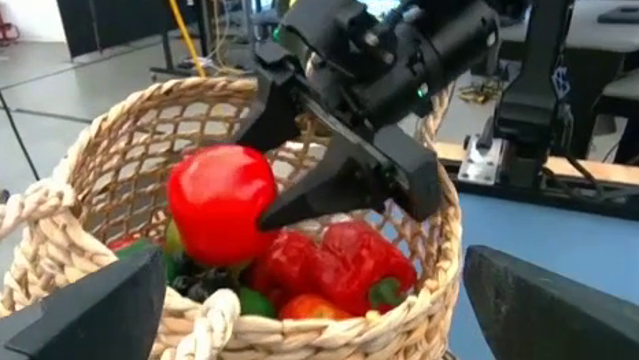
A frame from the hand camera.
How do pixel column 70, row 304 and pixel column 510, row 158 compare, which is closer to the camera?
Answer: Pixel column 70, row 304 is nearer the lens.
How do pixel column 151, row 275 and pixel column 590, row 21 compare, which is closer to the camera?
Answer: Pixel column 151, row 275 is nearer the lens.
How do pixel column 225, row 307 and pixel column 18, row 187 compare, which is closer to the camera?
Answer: Pixel column 225, row 307 is nearer the lens.
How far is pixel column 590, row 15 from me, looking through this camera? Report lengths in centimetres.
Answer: Approximately 112.3 centimetres.
